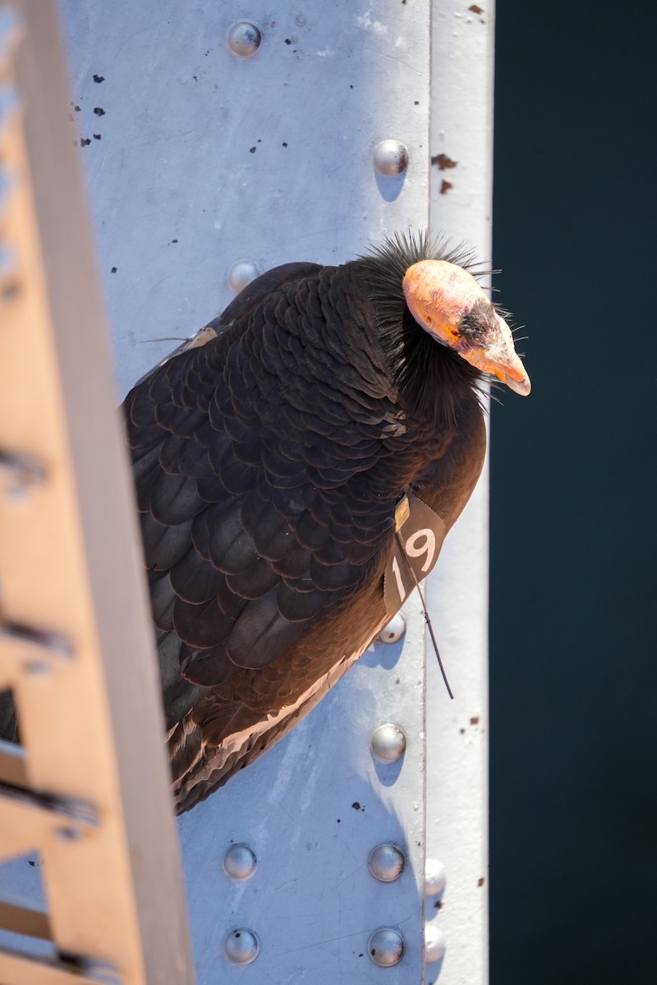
(1) What would you say the width of the california condor seen at (301, 483) is? Use centimetres. A rough figure will do. Leave out the unit.
Solution: 33
(2) Report the depth value at the california condor seen at (301, 483). Use centimetres. A rough figure will do. Leave out the unit.
Solution: 134
